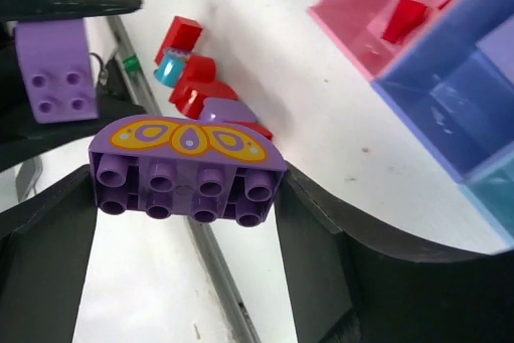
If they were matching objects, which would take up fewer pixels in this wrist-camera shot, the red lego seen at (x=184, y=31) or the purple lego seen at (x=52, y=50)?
The red lego
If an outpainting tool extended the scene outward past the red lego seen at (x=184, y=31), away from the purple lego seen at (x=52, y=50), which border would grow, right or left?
Right
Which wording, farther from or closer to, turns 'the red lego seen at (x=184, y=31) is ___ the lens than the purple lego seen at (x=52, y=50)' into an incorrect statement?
Closer to
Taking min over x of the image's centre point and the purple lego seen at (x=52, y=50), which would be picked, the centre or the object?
The object
